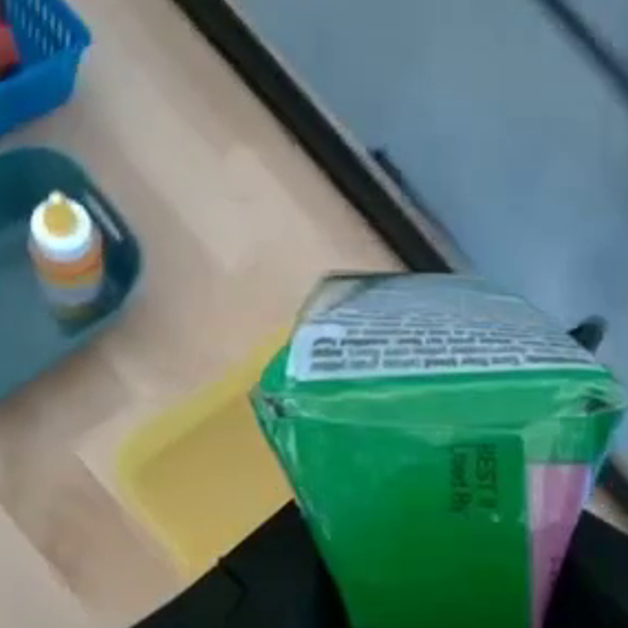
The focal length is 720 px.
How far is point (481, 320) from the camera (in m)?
0.10
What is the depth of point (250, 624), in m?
0.06
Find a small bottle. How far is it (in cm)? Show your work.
Pixel: (65, 245)
Edge pixels: (36, 264), (100, 246)
Apparent size = sqrt((100 - 36)**2 + (264 - 246)**2) = 66 px
Real size ~ 3.2 cm
Depth = focal length * real size / apparent size = 720 * 3.2 / 66 = 34.9 cm
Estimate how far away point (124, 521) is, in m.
0.41
